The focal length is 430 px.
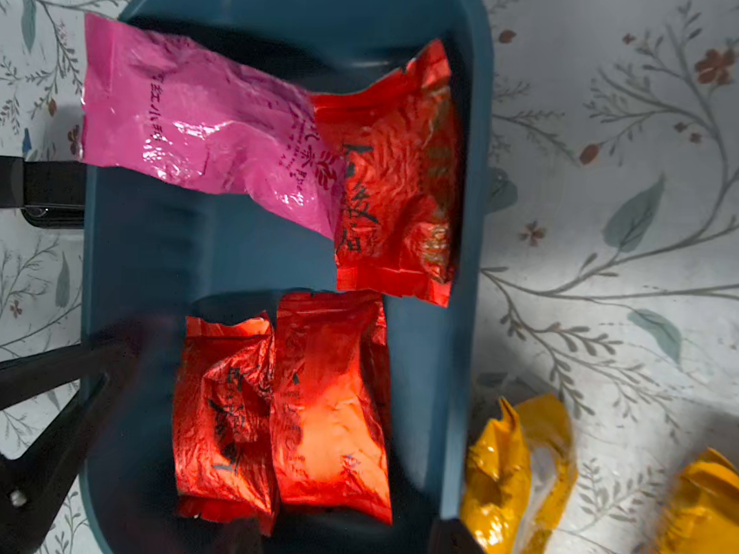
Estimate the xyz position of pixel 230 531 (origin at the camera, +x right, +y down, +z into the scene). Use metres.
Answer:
(-0.028, 0.048, 0.085)

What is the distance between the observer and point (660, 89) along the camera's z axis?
7.31 inches

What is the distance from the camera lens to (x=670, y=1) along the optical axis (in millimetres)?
185

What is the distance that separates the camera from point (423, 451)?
0.688 ft

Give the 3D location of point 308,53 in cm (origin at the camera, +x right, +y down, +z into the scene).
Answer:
(-2.9, -9.6, 20.4)

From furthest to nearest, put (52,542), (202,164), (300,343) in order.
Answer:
(52,542), (300,343), (202,164)

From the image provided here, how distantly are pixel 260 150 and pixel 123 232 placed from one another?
77 mm

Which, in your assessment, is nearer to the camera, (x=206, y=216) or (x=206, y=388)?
(x=206, y=388)

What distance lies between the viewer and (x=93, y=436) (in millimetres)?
179

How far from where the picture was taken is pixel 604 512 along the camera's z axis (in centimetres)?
19.1

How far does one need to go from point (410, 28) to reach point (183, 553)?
0.239 meters

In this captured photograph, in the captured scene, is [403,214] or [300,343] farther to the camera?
[300,343]

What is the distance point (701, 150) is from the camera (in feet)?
0.595

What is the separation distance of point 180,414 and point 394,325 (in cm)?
11.2

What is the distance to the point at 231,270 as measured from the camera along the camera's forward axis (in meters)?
0.237

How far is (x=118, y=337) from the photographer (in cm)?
19.8

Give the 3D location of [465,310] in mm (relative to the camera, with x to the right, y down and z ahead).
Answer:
(30, 10, 139)

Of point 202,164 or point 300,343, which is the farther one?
point 300,343

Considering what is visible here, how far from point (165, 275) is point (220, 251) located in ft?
0.104

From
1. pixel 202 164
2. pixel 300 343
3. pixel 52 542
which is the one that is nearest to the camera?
pixel 202 164

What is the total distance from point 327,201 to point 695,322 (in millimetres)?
157

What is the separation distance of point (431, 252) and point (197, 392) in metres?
0.129

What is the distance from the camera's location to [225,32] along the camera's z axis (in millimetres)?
193
